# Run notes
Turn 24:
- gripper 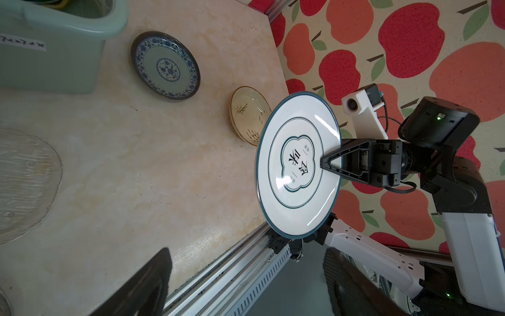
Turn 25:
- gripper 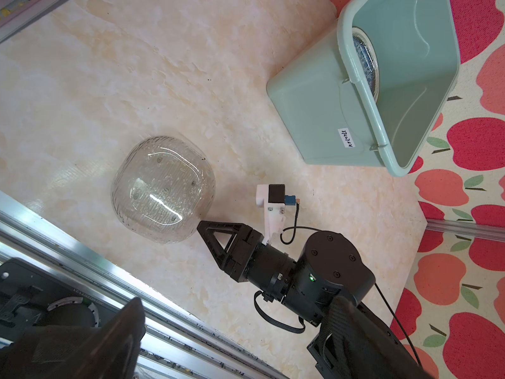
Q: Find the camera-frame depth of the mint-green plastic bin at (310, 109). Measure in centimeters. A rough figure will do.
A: 39 centimeters
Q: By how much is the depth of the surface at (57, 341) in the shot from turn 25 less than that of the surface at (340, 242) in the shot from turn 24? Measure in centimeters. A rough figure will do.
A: 27 centimeters
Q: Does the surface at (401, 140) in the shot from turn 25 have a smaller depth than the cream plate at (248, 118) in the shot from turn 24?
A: Yep
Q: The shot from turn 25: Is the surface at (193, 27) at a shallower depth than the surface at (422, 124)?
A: Yep
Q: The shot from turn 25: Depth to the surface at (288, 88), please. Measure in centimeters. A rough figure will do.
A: 39 centimeters
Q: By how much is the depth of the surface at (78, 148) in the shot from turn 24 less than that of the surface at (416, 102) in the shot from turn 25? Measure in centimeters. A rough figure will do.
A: 18 centimeters
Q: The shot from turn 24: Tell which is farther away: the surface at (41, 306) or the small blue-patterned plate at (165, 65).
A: The small blue-patterned plate at (165, 65)
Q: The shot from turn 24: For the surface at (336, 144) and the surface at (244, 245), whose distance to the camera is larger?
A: The surface at (244, 245)
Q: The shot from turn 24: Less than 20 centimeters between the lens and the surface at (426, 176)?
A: Nope
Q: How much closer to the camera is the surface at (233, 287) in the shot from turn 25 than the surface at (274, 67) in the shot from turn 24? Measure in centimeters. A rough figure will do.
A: 31 centimeters
